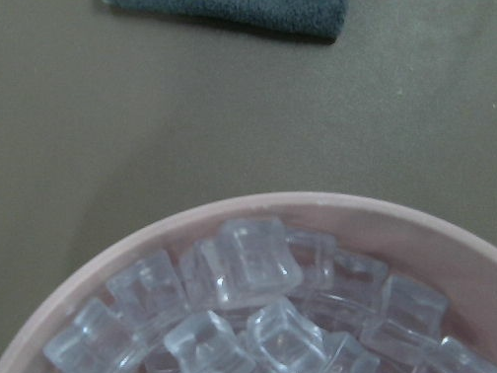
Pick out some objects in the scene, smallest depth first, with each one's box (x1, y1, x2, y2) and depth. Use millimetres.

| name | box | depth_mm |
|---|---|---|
| clear plastic cube | [106, 250, 188, 344] | 150 |
| clear plastic cube | [286, 228, 336, 300] | 157 |
| clear plastic cube | [361, 275, 448, 365] | 162 |
| clear plastic cube | [301, 293, 376, 337] | 167 |

